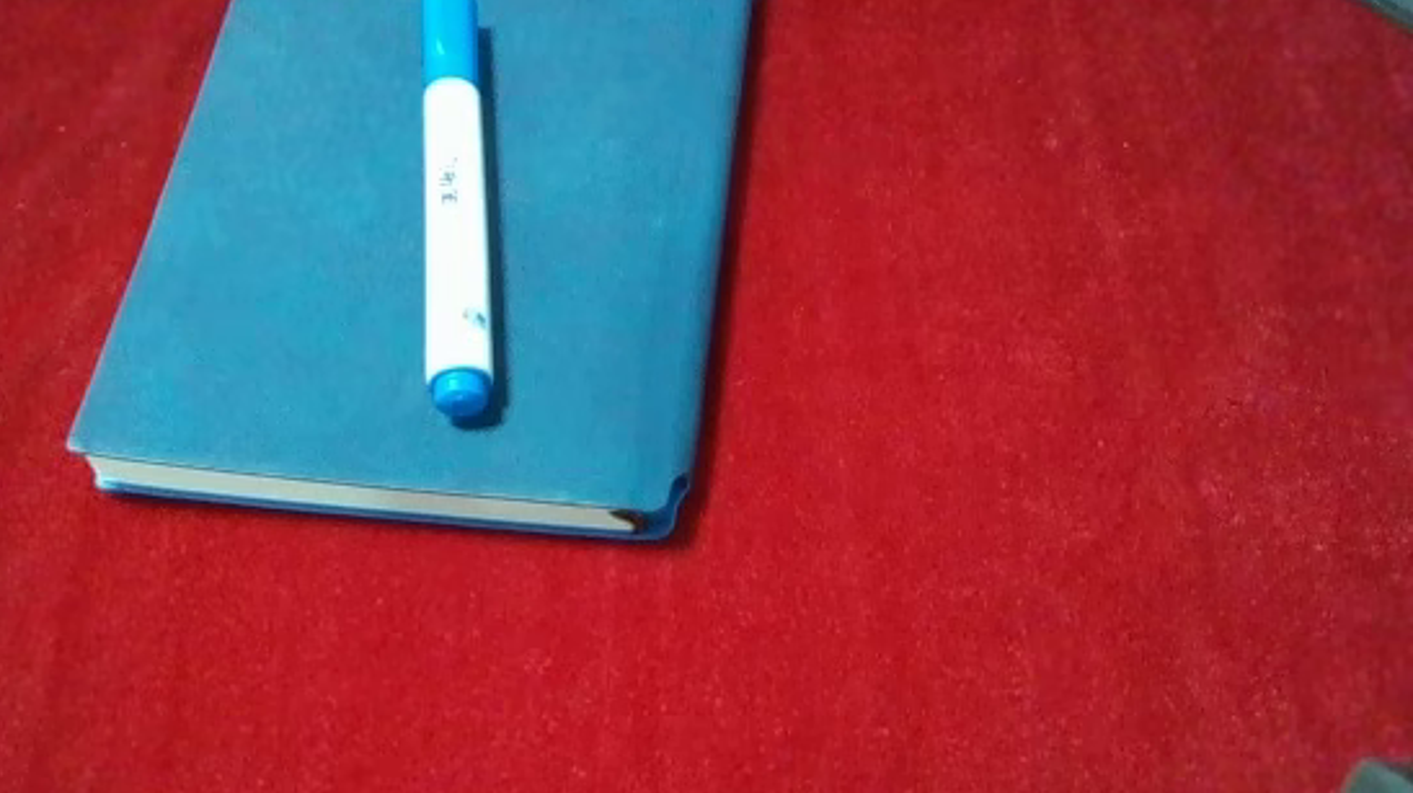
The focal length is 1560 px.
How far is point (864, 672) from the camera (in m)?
0.363
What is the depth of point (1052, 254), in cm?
42.6
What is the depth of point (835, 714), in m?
0.358
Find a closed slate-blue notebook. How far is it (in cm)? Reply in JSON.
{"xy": [303, 306], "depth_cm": 40.4}
